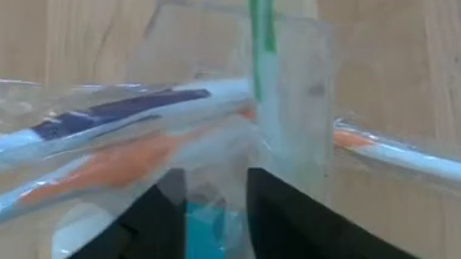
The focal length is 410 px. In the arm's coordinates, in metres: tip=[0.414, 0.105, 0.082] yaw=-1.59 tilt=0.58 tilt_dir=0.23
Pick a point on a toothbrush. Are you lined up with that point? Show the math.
Toothbrush: pixel (0, 156)
Where the gripper would land: (227, 188)
Gap right in the picture ≈ -0.112 m
Gap up in the picture ≈ 0.016 m
Picture right, in the arm's axes = (cos(yaw), sin(yaw)) = (cos(-1.59), sin(-1.59)) = (-0.019, -1.000)
Picture up, in the arm's axes = (-sin(yaw), cos(yaw)) = (1.000, -0.019)
Move = gap right × picture right + gap up × picture up = -0.112 × (-0.019, -1.000) + 0.016 × (1.000, -0.019) = (0.018, 0.112) m
New position = tip + move = (0.414, 0.105) + (0.018, 0.112) = (0.432, 0.217) m
Distance to move = √(0.018² + 0.112²) = 0.113 m
Lined up (within 0.02 m)? 0.113 ≥ 0.02, so no
